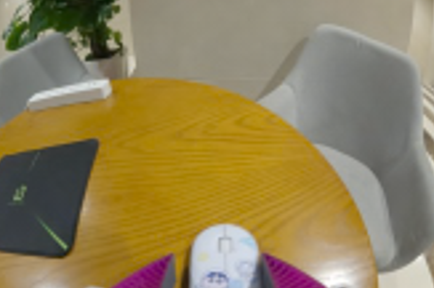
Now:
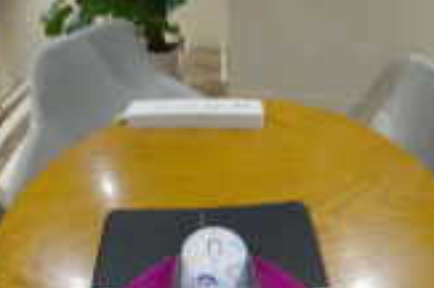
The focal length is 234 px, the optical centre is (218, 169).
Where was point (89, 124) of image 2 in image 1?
hidden
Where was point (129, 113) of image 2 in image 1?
[30, 101]
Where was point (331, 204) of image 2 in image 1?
[121, 139]
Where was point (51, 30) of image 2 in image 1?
[11, 45]
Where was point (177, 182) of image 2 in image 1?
[37, 138]
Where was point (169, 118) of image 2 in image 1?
[49, 101]
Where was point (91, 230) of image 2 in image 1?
out of view
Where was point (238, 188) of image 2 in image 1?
[65, 135]
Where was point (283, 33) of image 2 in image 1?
[179, 26]
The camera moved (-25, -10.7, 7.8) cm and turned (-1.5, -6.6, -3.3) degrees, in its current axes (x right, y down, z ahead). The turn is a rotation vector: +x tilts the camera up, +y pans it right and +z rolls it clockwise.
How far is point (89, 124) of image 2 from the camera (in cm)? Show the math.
Same point in image 1: hidden, so can't triangulate
Depth ≈ 84.6 cm
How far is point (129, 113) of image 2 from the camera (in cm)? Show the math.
Same point in image 1: (30, 101)
Lens distortion: too large to triangulate
Depth ≈ 37.7 cm
